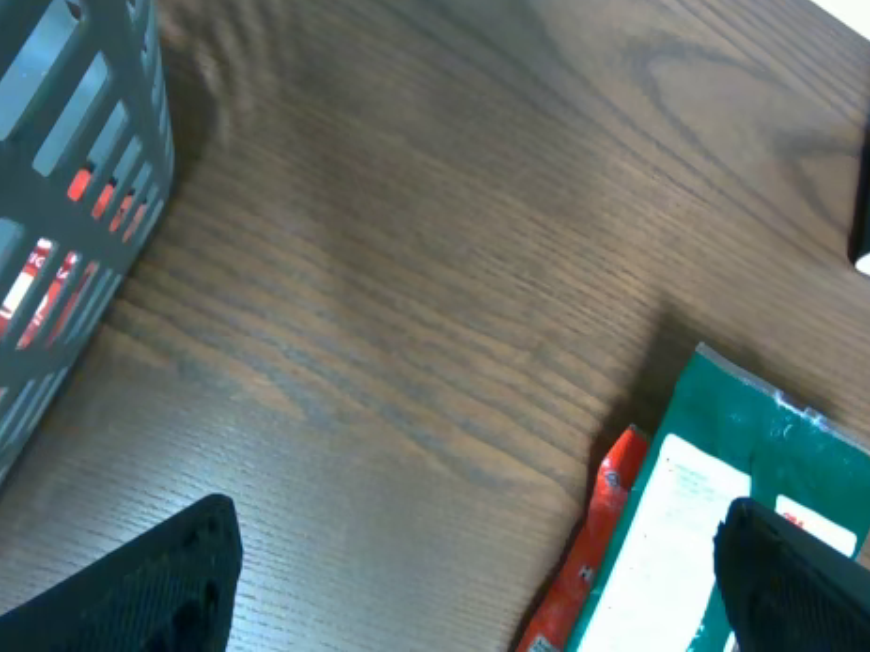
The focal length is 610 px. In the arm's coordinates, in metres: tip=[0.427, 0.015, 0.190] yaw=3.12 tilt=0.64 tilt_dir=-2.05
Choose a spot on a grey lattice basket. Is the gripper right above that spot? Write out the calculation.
Grey lattice basket: at (21, 143)
Going straight down, the gripper lands at: (336, 428)
Offset right in the picture ≈ -0.070 m
Offset up in the picture ≈ 0.060 m
Picture right, in the arm's axes = (cos(yaw), sin(yaw)) = (cos(3.12), sin(3.12)) = (-1.000, 0.022)
Picture up, in the arm's axes = (-sin(yaw), cos(yaw)) = (-0.022, -1.000)
Move = offset right · picture right + offset up · picture up = -0.070 · (-1.000, 0.022) + 0.060 · (-0.022, -1.000) = (0.069, -0.062) m
Goal = tip + move = (0.427, 0.015) + (0.069, -0.062) = (0.496, -0.047) m
Distance to move = √(0.069² + (-0.062)²) = 0.093 m
Lined up (within 0.02 m)? 0.093 ≥ 0.02, so no
